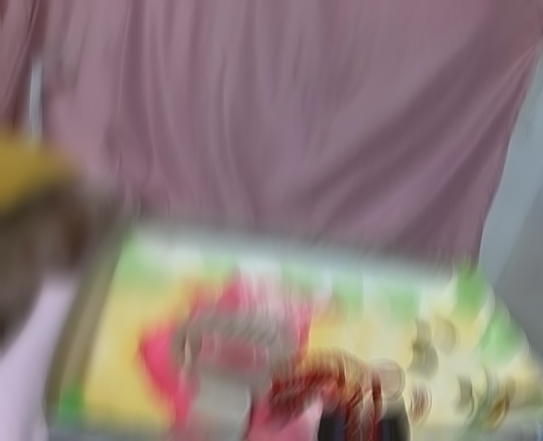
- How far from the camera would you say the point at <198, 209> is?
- About 1.39 m
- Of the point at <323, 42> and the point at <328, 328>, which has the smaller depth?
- The point at <328, 328>
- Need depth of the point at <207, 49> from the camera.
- About 1.21 m
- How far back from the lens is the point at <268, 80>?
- About 1.24 m
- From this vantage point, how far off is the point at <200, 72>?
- About 1.24 m
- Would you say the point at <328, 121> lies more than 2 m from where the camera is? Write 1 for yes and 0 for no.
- 0
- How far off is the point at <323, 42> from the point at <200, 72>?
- About 0.37 m
